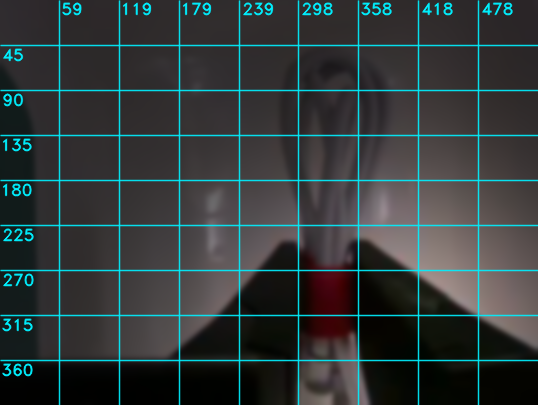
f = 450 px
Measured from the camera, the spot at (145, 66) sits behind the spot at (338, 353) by 8.2 centimeters.
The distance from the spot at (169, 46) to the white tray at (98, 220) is 7.3 centimeters.
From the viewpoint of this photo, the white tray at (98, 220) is 17.8 centimeters away.
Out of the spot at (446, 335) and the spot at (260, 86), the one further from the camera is the spot at (260, 86).
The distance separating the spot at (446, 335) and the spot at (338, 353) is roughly 3.7 centimeters.
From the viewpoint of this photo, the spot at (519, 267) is 18.8 centimeters away.
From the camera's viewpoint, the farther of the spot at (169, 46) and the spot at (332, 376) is the spot at (169, 46).
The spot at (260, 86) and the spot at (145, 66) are 4.5 centimeters apart.
